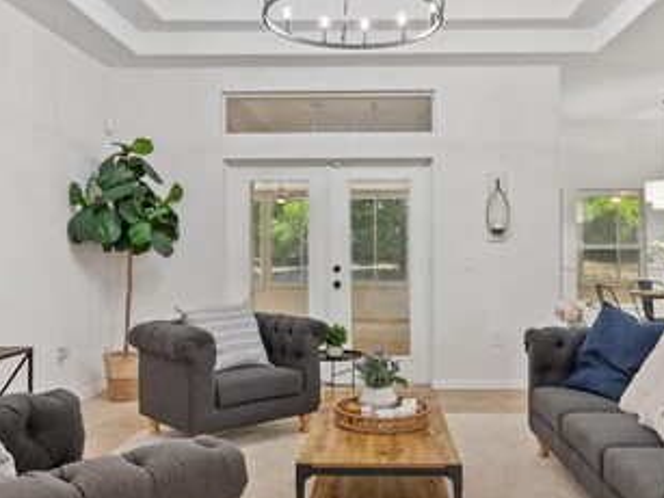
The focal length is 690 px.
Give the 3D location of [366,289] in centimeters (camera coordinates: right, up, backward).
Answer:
(32, -37, -629)

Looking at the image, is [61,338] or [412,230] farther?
[412,230]

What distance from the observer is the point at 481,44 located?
18.4ft

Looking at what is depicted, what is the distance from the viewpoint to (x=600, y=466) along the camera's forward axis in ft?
9.06

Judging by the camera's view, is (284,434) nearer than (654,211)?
Yes

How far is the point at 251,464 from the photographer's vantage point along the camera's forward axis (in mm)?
3946

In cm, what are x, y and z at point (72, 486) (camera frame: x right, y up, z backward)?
(-54, -50, -145)

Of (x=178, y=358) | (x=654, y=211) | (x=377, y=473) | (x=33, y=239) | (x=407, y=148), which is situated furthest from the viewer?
(x=654, y=211)

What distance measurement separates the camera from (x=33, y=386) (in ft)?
15.3

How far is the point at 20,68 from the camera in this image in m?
4.79

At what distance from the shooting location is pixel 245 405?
168 inches

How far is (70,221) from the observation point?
5.47m

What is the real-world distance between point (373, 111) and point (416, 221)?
1079 millimetres

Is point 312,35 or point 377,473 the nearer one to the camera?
point 377,473

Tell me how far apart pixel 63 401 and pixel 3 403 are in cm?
21

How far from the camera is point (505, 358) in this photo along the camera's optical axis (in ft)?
19.8

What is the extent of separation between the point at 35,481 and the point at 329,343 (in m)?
3.01

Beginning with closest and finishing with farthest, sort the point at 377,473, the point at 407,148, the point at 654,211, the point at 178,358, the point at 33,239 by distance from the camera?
the point at 377,473
the point at 178,358
the point at 33,239
the point at 407,148
the point at 654,211

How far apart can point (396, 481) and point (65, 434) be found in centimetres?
152

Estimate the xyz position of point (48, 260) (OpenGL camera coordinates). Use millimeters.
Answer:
(-2104, -90, -5140)

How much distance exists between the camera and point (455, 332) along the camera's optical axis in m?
6.06

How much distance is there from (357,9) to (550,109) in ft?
6.32

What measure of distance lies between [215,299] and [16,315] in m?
1.87
